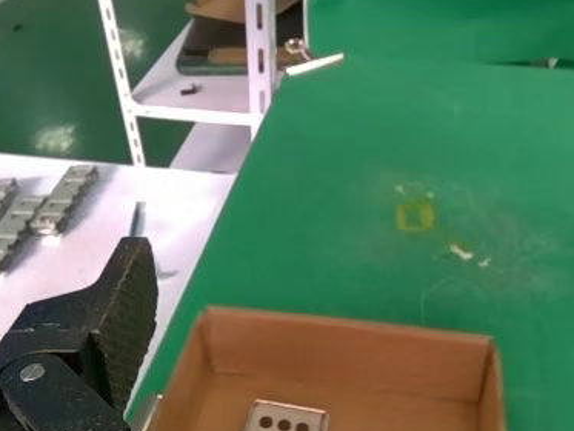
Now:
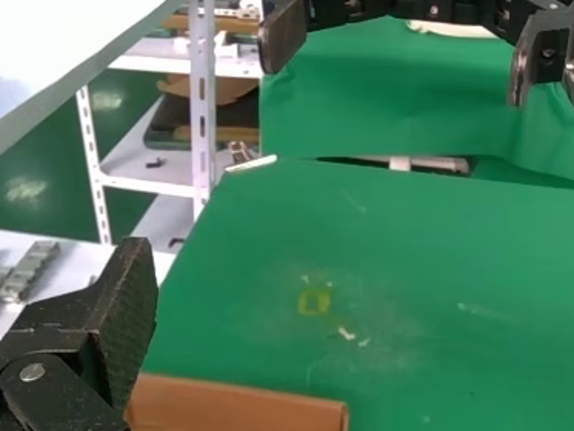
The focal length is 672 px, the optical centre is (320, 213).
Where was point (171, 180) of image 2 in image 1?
[209, 107]
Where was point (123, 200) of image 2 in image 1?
[159, 130]
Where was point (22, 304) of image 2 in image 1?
[61, 235]
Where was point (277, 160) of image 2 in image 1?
[345, 59]
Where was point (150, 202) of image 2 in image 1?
[188, 131]
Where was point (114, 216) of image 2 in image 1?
[149, 148]
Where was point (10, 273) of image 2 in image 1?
[44, 202]
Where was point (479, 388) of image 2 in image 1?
out of view
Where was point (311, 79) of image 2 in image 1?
out of view
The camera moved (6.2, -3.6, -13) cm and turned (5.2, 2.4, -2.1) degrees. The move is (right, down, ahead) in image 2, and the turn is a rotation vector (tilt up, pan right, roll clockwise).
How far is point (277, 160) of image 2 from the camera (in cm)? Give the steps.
Match in image 1: (345, 59)
Lens distortion: small
Without the rotation = (345, 59) rotated by (-5.2, -2.4, 2.1) degrees = (321, 123)
Disparity in x = 321 − 277 = 44 px
Pixels from centre = 321 − 320 = 1 px
Depth = (focal length × move right − pixels from centre × move ahead) / disparity = (672 × 6.2 − 1 × (-13)) / 44 = (4166.4 − (-13)) / 44 = 4179.4 / 44 = 95.0 cm
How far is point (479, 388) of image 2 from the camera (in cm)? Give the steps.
Match in image 1: out of view, so can't triangulate
Depth by eye ≈ 61.1 cm
